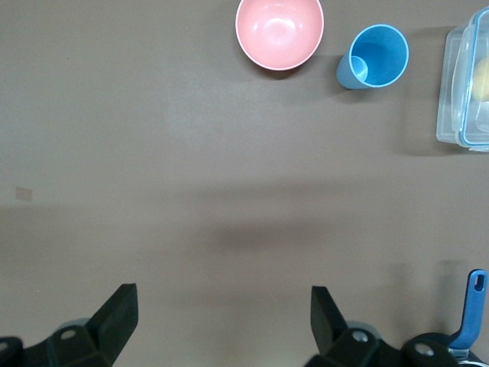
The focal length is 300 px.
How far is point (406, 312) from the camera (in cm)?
58.7
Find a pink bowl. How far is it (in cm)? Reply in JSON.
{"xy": [279, 32], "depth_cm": 48.8}
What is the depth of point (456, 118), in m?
0.468
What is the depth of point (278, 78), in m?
0.512
